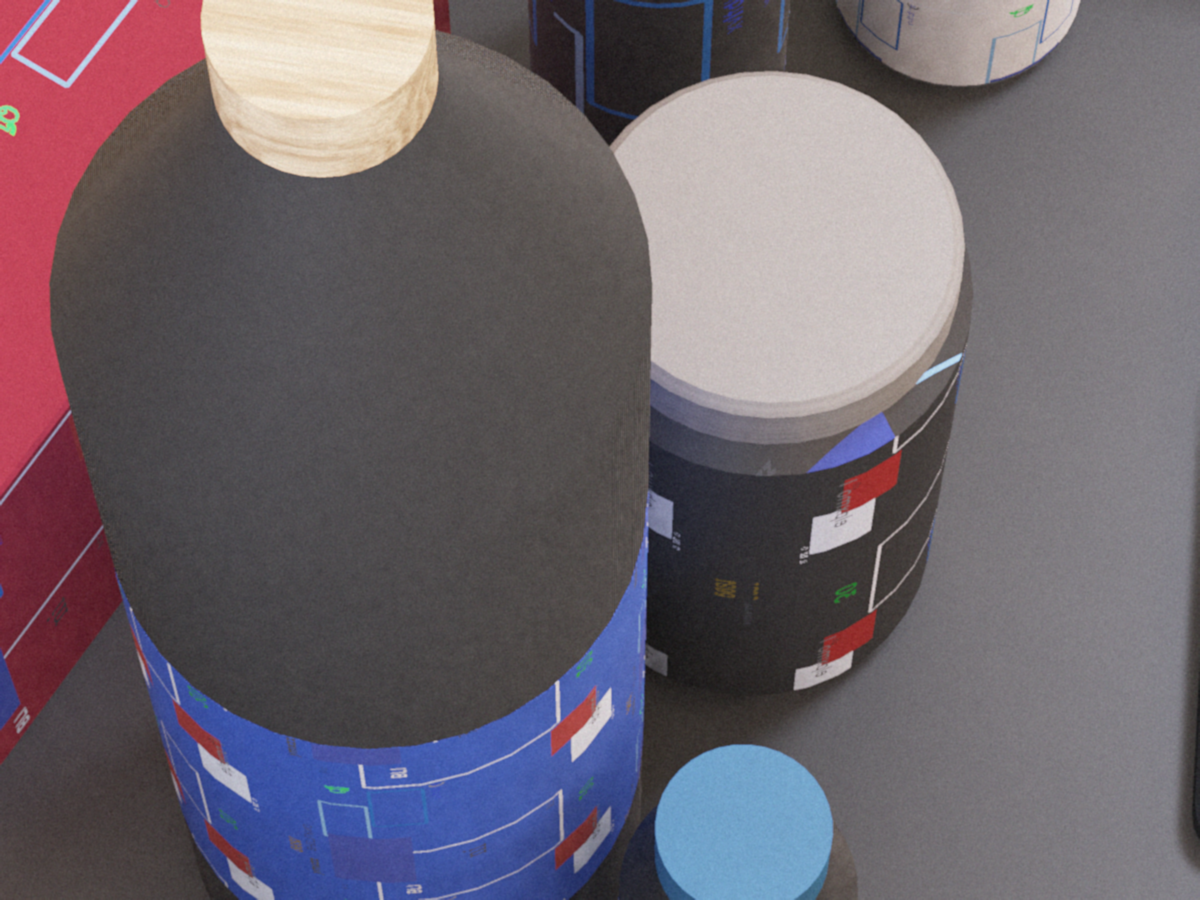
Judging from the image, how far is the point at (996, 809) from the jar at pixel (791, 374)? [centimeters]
14.5 centimeters
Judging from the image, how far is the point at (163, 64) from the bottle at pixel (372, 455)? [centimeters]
21.9 centimeters
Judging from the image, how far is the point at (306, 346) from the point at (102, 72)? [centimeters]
22.5 centimeters
